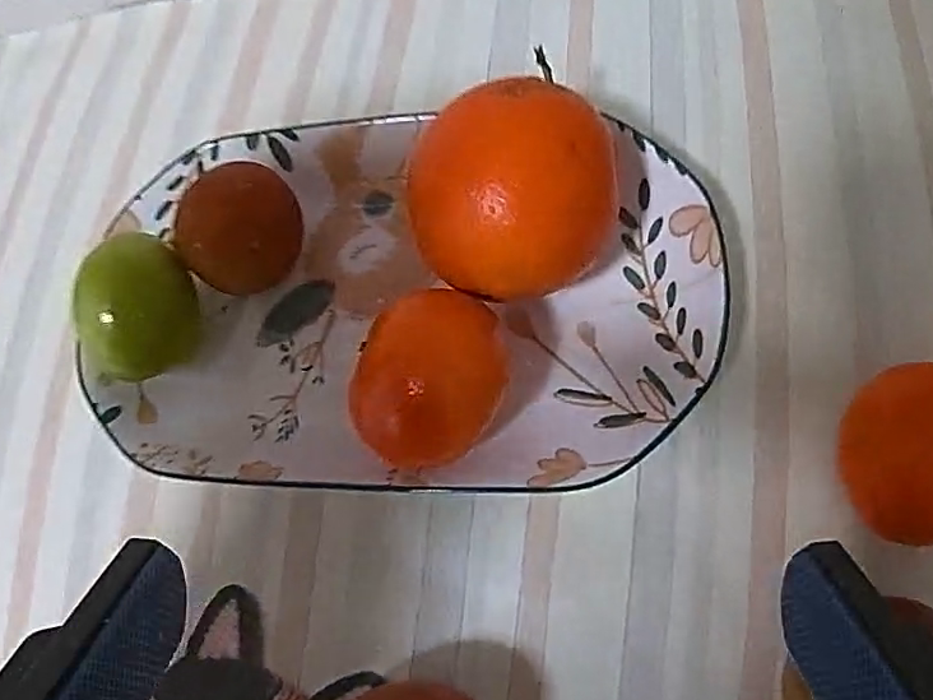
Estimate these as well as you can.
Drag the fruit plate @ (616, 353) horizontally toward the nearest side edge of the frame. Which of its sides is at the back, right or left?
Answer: left
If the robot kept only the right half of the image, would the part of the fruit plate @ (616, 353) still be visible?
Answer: yes
